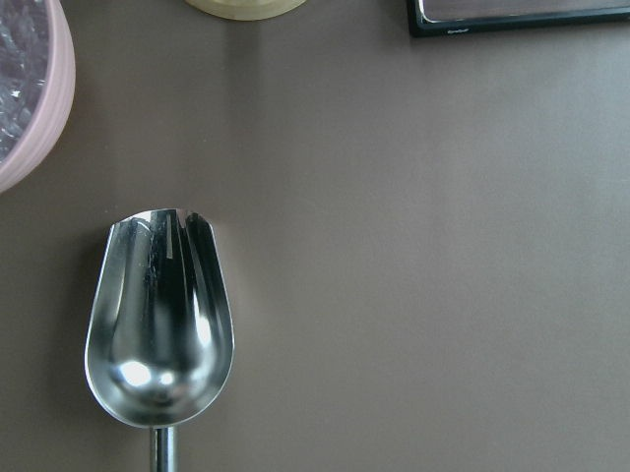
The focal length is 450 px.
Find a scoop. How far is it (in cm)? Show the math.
Position in the image: (160, 338)
Opposite edges: (145, 426), (185, 211)
Span in the image = √((185 - 145)² + (426 - 211)²) = 219 px
Real span ≈ 14.9 cm
Depth = focal length · real span / span in the image = 450 · 14.9 / 219 = 30.6 cm
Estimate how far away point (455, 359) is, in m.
0.355
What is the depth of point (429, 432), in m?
0.355
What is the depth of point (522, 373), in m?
0.359
